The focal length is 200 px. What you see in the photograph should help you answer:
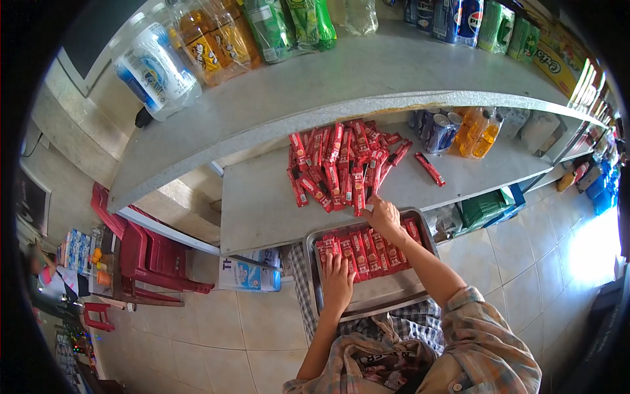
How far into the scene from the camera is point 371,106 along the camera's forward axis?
0.628ft

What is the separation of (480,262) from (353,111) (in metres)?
1.223

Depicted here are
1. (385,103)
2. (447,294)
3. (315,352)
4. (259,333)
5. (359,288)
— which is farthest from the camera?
(259,333)

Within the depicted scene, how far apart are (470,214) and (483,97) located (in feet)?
2.648

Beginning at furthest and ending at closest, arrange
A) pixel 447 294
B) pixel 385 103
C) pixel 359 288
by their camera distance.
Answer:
pixel 359 288 → pixel 447 294 → pixel 385 103

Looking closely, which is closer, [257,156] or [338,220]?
[338,220]

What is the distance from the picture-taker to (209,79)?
0.251 m

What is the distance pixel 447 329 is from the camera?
0.912 feet

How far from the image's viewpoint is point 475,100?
18.0cm

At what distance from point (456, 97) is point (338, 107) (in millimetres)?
152

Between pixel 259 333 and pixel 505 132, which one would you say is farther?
pixel 259 333

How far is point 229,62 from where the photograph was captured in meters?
0.236

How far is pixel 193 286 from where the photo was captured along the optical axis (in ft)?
3.005

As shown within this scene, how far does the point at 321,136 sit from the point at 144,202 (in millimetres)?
772

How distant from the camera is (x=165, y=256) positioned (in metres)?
0.760

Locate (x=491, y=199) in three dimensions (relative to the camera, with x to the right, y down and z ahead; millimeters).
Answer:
(757, -51, 686)

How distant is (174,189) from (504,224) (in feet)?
6.063

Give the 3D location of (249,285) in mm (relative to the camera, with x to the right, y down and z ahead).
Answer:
(-362, 355, 862)

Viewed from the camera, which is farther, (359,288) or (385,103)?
(359,288)

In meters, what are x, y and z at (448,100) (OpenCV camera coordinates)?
(0.151, -0.135, 0.184)

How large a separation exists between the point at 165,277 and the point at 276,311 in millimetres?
643

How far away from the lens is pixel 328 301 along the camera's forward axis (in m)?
0.437

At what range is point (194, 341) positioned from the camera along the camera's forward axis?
96.7cm
